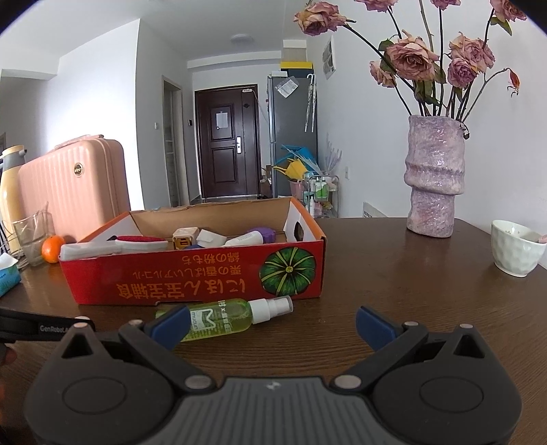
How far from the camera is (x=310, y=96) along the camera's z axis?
2564 millimetres

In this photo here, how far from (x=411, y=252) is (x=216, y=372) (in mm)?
358

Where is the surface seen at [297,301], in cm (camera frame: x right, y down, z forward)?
(2.5, 6.0, 27.8)

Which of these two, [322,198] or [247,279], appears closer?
[247,279]

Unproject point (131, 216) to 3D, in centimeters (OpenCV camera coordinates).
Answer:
(-28.4, -6.2, 44.4)

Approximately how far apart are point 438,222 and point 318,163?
2.53m

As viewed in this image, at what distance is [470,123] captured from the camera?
472 mm

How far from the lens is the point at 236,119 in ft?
13.73

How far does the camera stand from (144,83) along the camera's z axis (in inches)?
87.50

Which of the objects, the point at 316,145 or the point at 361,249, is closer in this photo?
the point at 361,249

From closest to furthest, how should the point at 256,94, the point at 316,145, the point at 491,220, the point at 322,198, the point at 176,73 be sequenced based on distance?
the point at 491,220 < the point at 322,198 < the point at 316,145 < the point at 176,73 < the point at 256,94

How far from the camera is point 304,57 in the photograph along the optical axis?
2853 mm

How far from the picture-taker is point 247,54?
3.44 metres

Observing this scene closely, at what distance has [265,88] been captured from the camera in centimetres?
393.5

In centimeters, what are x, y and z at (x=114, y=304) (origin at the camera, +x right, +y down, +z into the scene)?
(-19.9, 7.1, 26.6)

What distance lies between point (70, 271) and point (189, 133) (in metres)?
4.33

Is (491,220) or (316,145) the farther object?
(316,145)

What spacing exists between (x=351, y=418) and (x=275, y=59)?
4785mm

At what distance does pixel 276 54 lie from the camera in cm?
344.4

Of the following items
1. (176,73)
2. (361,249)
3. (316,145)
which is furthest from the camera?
(176,73)

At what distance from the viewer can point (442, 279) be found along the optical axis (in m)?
0.30

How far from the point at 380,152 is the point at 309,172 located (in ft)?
3.81

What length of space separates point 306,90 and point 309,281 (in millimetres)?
2945
